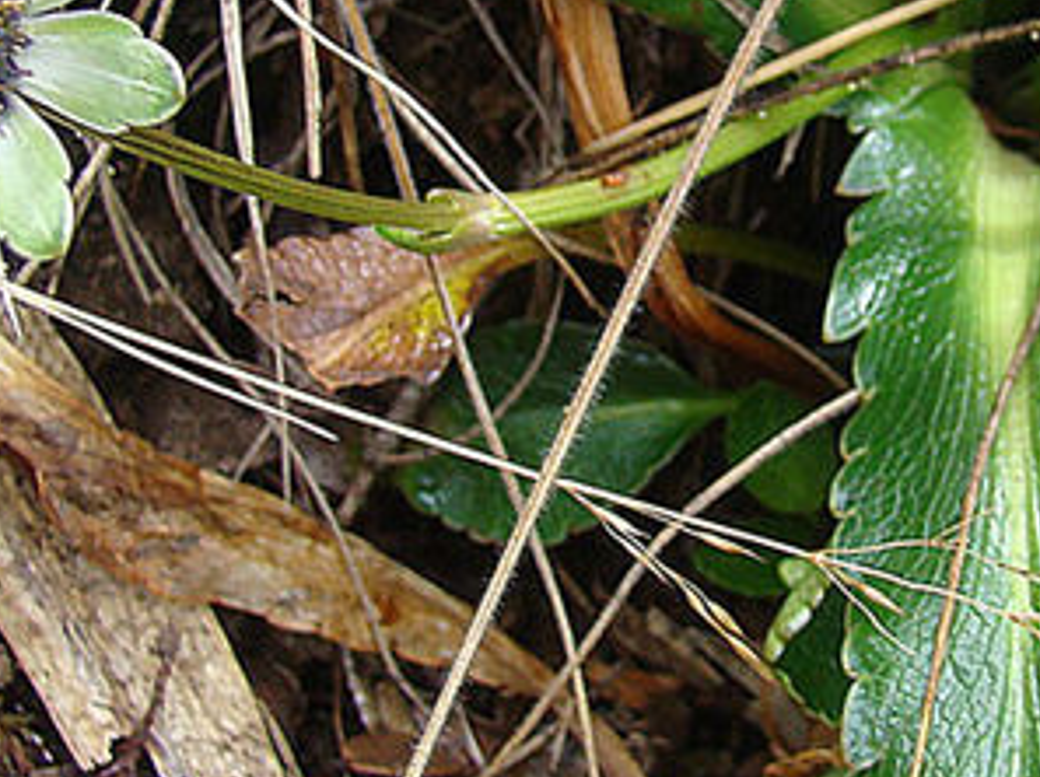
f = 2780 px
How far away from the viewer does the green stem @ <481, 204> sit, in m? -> Around 0.161m.
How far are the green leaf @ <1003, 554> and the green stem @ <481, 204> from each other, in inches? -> Around 1.4in.
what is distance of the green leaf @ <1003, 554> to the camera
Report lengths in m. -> Around 0.161m.
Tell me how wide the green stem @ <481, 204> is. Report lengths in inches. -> Around 0.1in.
